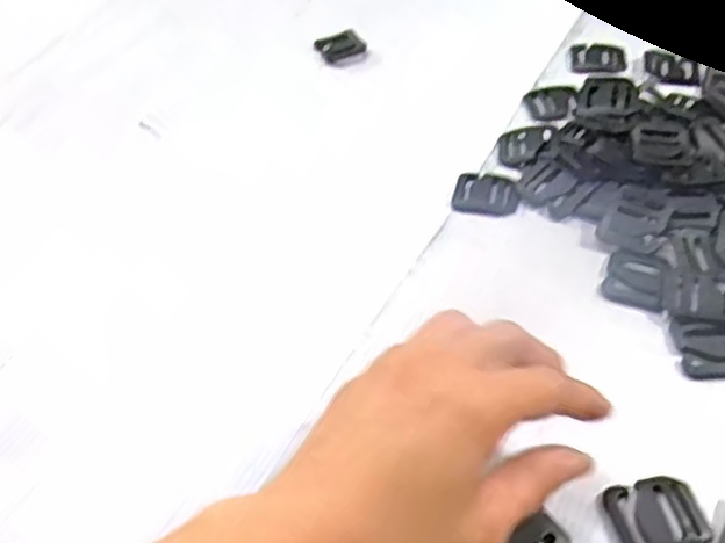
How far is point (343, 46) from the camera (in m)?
0.528
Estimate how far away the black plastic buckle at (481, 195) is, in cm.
42.3
